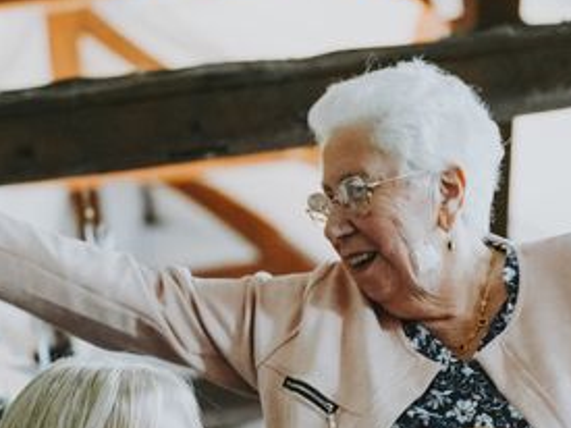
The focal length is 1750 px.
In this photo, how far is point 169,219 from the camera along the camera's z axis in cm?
1292

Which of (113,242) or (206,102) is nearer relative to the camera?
(206,102)

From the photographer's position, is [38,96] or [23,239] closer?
[23,239]

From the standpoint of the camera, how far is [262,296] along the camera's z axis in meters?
2.47

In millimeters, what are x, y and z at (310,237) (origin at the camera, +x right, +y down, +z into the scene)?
(173, 165, 12105)

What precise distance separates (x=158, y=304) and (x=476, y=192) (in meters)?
0.47

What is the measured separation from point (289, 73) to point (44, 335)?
372cm

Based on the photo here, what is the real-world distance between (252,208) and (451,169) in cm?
1000

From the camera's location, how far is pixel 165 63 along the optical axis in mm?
10227

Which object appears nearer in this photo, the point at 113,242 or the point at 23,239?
the point at 23,239

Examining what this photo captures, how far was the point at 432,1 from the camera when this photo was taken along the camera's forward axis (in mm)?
7865

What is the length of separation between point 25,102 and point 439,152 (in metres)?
2.31

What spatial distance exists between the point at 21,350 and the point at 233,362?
699cm

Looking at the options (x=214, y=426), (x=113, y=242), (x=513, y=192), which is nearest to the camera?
(x=214, y=426)

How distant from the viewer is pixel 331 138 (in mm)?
2404

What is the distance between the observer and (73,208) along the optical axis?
11.4m

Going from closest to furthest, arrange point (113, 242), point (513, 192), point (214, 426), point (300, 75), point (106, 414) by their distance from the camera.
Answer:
point (106, 414)
point (300, 75)
point (214, 426)
point (513, 192)
point (113, 242)

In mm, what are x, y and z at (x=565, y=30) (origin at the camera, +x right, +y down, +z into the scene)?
(729, -479, 4542)

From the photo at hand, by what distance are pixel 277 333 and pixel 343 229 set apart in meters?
0.19

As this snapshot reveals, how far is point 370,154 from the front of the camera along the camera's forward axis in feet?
7.74

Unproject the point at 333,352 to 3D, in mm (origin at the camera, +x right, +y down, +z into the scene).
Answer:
(65, 187, 2365)

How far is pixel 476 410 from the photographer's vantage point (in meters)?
2.26

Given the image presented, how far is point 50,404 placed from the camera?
217cm
